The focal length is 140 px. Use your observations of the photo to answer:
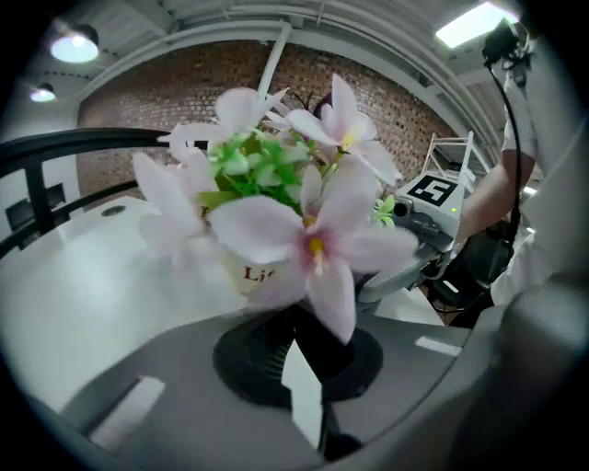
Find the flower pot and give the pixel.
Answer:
(242, 271)

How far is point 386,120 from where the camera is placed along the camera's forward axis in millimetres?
1212
